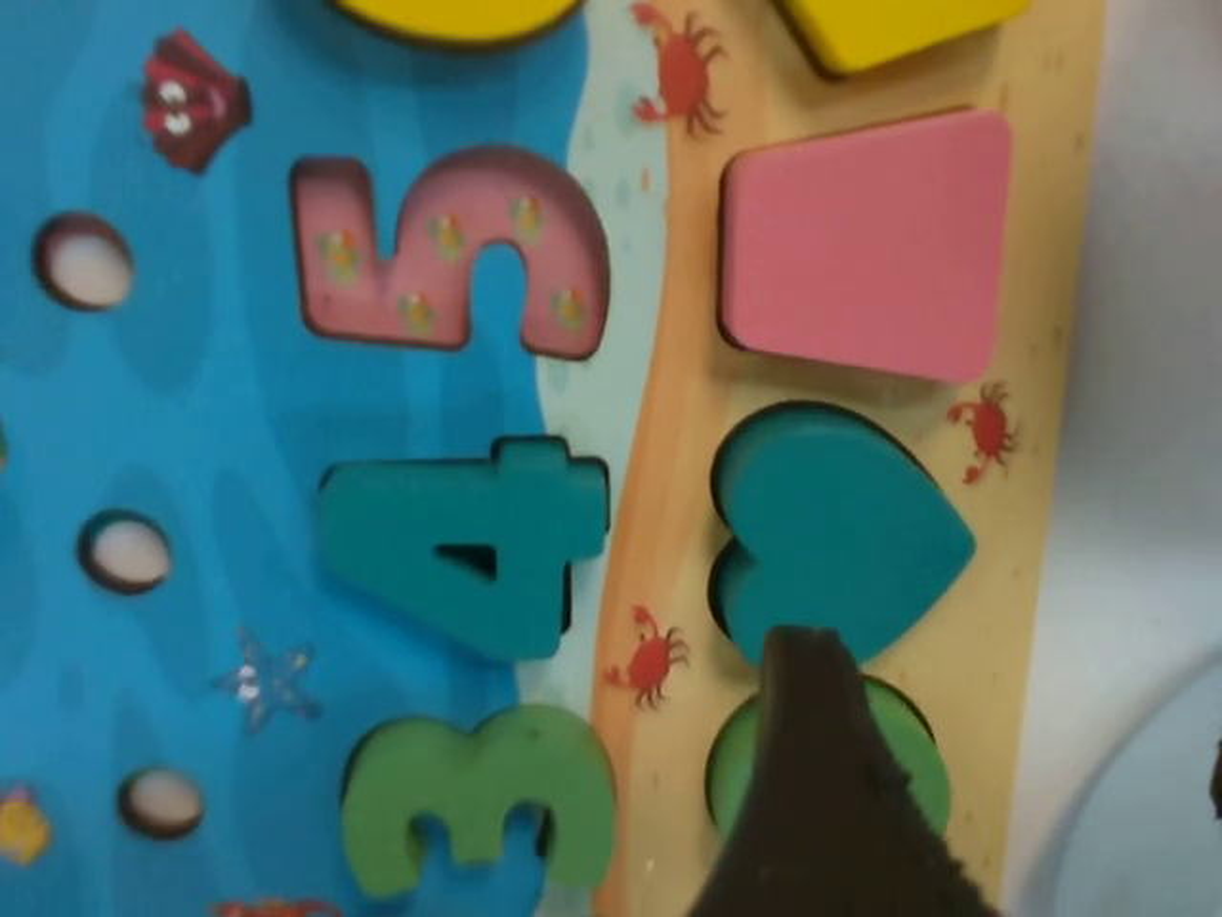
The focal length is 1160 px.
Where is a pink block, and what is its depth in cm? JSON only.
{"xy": [869, 247], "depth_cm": 14.5}
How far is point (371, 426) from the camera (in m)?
0.158
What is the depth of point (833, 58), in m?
0.139
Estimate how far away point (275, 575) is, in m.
0.164
